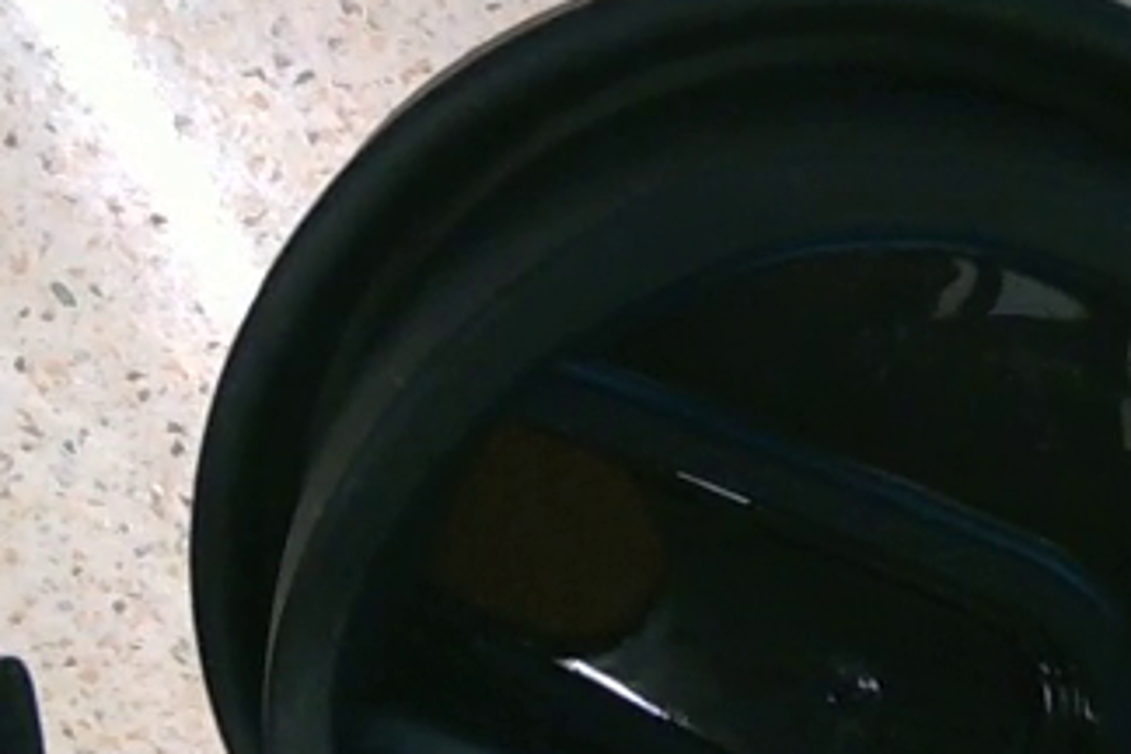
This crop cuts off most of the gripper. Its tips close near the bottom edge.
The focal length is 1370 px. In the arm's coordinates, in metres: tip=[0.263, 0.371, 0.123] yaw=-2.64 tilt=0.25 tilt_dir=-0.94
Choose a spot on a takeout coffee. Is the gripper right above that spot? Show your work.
Takeout coffee: pixel (839, 514)
Where the gripper would land: (688, 720)
Error right in the image ≈ 0.009 m
Error up in the image ≈ 0.020 m
Image right, in the arm's axes = (cos(yaw), sin(yaw)) = (cos(-2.64), sin(-2.64)) = (-0.877, -0.481)
Image up, in the arm's axes = (-sin(yaw), cos(yaw)) = (0.481, -0.877)
Move = error right · image right + error up · image up = 0.009 · (-0.877, -0.481) + 0.020 · (0.481, -0.877) = (0.002, -0.022) m
Target = tip + move = (0.263, 0.371) + (0.002, -0.022) = (0.265, 0.349) m
Distance to move = √(0.002² + (-0.022)²) = 0.022 m
Lined up (within 0.02 m)? 0.022 ≥ 0.02, so no
